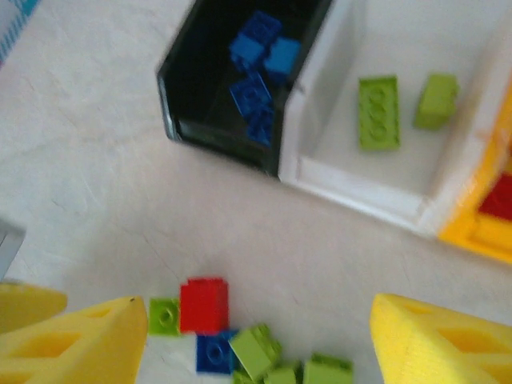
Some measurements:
After a horizontal flip of the picture, would the blue brick at pixel (216,358) sit further to the right or left than the green brick at pixel (379,115)? Format: JSON Answer: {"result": "right"}
After a horizontal flip of the image, would the green brick at pixel (379,115) sit on the right side of the red lego at pixel (203,296)? Format: JSON Answer: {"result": "no"}
